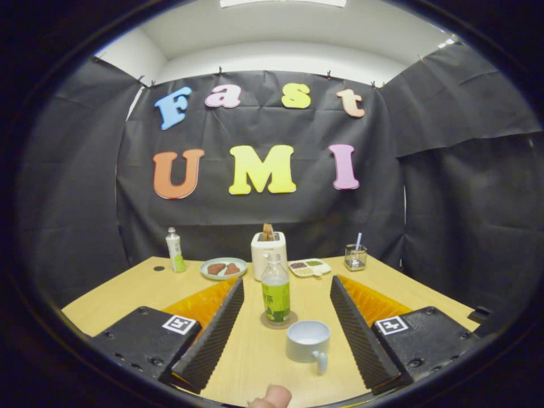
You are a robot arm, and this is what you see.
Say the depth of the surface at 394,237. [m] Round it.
0.92 meters
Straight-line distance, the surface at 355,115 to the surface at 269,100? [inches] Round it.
23 inches
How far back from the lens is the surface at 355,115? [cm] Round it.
100 centimeters
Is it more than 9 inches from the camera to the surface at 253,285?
Yes
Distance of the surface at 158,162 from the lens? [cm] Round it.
87 centimeters
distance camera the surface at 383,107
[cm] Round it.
99 centimeters
